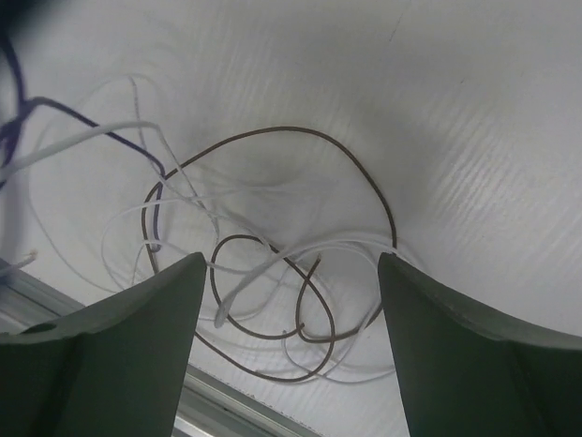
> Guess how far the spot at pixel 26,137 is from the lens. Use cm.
19.5 centimeters
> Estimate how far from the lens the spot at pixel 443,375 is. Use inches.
3.5 inches
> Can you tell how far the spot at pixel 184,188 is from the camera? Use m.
0.186 meters
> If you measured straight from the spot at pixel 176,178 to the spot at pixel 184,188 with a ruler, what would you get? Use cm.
0.6 centimeters
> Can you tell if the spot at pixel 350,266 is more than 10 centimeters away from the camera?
Yes
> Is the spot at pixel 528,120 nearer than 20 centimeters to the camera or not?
Yes
